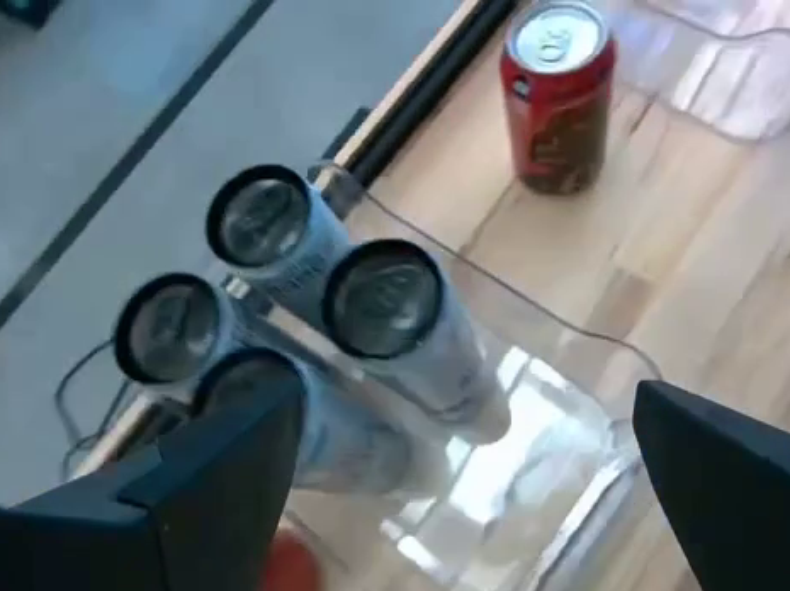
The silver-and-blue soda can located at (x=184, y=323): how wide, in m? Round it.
Around 0.05 m

